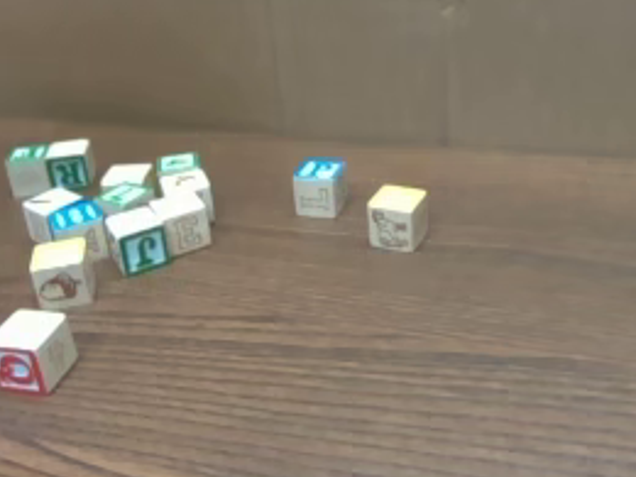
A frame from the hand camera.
Query: What's the camera's distance to the surface at (1,94) (mm)? Reply in plain English.
Result: About 824 mm from the camera.
Query: Which of the surface at (375,346) or the surface at (221,99) is the shorter distance from the camera? Reply in plain English.
Result: I'd say the surface at (375,346).
Query: The surface at (580,311) is less than 250 mm from camera, true?
Result: no
Query: Kindly provide the distance between the surface at (55,209) and the surface at (1,94). Use mm. Reply in plain English.
Result: The distance is about 358 mm.
Query: Nearer to camera: the surface at (69,431), or the surface at (255,319)? Reply in plain English.
Result: It's the surface at (69,431).
Query: What's the camera depth reading for the surface at (55,209) (mm)? Reply in plain English.
Result: Maybe 528 mm.
